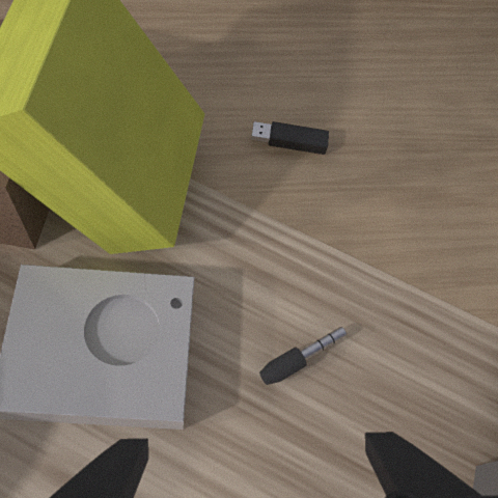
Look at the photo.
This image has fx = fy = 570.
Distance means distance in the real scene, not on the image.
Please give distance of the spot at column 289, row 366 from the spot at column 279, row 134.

0.154 m

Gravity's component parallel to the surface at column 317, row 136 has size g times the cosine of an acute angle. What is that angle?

90 degrees

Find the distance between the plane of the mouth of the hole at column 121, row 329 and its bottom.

0.005 m

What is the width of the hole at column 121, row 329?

0.038 m

